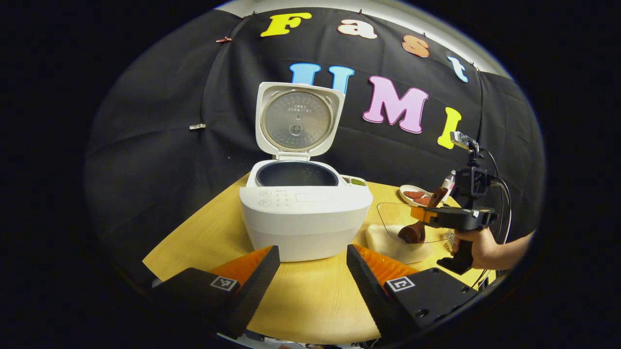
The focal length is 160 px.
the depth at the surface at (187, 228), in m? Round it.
About 0.30 metres from the camera.
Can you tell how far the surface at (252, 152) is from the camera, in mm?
That's 837 millimetres.
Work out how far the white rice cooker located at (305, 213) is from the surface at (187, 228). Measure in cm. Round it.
Roughly 36 centimetres.
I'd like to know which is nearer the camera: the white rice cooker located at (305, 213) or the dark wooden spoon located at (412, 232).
The white rice cooker is nearer.
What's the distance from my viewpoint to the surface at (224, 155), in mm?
It's 828 millimetres away.
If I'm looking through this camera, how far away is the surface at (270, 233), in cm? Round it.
Maybe 21 centimetres.
